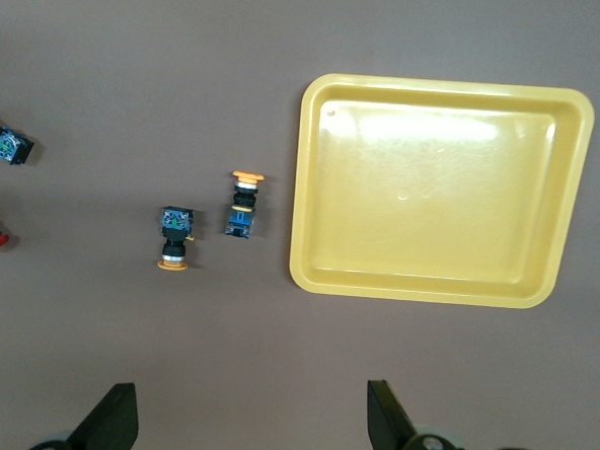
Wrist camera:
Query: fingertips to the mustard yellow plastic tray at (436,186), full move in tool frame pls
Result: right by 21.3cm, up by 9.4cm, forward by 33.9cm
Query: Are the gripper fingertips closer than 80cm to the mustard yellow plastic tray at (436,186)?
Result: yes
